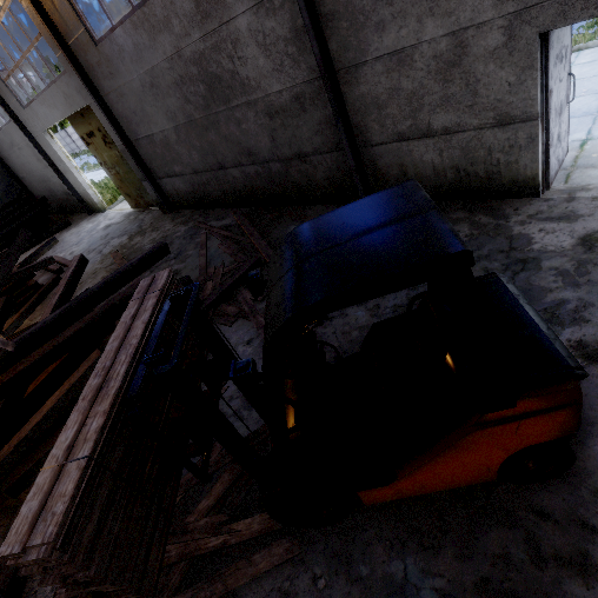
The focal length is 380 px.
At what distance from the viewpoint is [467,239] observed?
577 cm

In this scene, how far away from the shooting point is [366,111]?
6502 mm

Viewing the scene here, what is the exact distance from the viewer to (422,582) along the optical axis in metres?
2.91

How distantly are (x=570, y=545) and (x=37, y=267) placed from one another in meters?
13.5

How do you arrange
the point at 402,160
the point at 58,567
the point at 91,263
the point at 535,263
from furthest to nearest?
the point at 91,263
the point at 402,160
the point at 535,263
the point at 58,567

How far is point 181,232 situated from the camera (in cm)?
1109

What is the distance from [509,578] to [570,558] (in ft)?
1.45

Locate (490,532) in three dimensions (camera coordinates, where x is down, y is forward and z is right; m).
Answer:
(1.83, 2.99, 1.49)

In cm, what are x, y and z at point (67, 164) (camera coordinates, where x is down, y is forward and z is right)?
(-591, 1619, -1018)

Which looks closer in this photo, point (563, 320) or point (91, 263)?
point (563, 320)

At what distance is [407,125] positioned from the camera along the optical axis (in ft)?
20.6

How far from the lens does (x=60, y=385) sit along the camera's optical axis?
5.90m

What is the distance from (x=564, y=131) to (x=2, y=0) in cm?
1455

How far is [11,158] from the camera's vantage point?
2029cm

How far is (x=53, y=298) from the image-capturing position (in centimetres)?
724

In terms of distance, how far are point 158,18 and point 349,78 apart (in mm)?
4527

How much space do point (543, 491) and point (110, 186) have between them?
76.6 feet

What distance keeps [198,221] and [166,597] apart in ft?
30.2

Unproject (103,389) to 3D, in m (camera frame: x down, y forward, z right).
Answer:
(0.68, 2.79, -1.49)

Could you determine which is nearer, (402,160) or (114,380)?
(114,380)

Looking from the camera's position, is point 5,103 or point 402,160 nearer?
point 402,160

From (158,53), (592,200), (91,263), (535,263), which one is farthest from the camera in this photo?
(91,263)

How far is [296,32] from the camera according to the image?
626 cm
